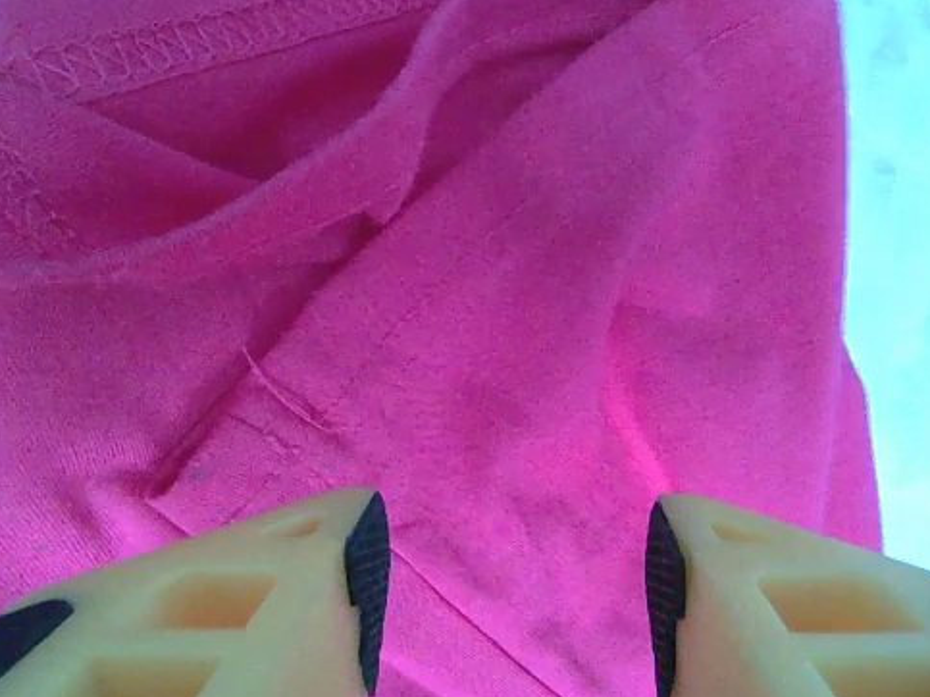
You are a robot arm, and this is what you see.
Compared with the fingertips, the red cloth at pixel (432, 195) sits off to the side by 15 mm left.
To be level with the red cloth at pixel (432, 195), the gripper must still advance 51 mm.
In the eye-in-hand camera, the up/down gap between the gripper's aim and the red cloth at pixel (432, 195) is 24 mm up.
